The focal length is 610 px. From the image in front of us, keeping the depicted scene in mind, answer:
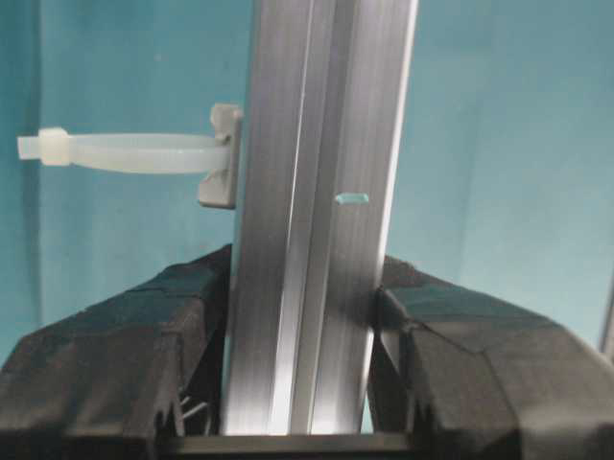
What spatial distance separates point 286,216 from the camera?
0.111m

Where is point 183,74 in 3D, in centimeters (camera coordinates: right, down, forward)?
(-8.1, -11.0, 44.1)

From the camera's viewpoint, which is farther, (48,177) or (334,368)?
(48,177)

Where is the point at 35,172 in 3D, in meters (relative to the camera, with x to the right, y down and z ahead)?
(-0.194, -0.040, 0.454)

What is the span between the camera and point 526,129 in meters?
0.462

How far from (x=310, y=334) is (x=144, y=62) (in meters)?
0.368

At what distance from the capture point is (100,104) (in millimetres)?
444

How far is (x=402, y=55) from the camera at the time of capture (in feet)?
0.354

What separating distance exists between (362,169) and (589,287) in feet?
1.473

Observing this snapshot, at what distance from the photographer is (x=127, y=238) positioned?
469 mm

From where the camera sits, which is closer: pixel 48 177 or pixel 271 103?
pixel 271 103

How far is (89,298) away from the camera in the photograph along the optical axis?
47.7 cm

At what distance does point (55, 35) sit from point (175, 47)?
0.278 ft

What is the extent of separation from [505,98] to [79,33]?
0.314 metres

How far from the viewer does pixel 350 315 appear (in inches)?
4.54

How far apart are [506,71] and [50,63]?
332 millimetres

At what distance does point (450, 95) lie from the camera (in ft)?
1.489

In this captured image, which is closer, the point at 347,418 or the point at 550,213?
the point at 347,418

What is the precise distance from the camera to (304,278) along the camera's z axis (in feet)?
0.374

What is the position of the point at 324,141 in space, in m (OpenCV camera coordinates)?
(0.005, -0.015, 0.109)

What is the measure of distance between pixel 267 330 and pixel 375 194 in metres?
0.032
